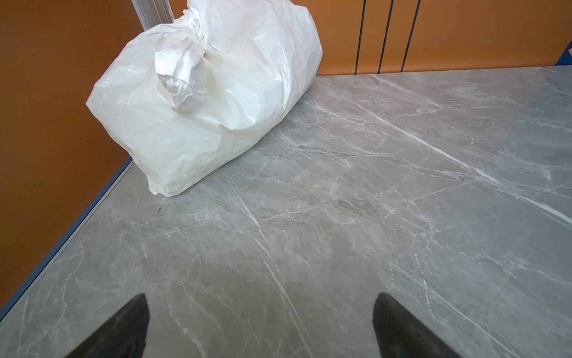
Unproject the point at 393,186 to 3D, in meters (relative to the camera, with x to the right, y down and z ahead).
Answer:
(0.099, 0.006, 0.229)

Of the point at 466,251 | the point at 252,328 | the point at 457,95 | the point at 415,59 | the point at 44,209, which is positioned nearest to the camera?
the point at 252,328

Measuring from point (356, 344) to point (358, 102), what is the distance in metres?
0.27

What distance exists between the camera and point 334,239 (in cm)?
19.6

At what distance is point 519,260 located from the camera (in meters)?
0.18

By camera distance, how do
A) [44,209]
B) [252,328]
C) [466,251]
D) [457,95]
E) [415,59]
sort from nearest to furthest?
[252,328], [466,251], [44,209], [457,95], [415,59]

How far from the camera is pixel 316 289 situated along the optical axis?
17.1cm

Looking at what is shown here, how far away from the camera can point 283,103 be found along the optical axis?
0.23m

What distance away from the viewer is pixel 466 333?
0.497ft

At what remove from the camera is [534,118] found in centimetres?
28.0

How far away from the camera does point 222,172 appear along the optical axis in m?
0.26

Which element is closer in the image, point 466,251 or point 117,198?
point 466,251

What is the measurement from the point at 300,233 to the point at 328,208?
0.04 meters

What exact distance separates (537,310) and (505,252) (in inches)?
1.41

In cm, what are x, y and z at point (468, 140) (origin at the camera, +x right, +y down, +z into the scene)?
(19.0, -3.8, 26.5)

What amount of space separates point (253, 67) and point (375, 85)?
0.724ft

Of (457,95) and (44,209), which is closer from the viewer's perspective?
(44,209)

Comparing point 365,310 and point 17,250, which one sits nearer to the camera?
point 365,310

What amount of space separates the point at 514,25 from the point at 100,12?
22.49 inches

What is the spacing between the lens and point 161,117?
16.9cm

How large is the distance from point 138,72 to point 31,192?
154 mm

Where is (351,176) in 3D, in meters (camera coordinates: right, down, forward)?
(0.064, -0.003, 0.241)

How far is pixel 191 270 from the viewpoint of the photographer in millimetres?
185
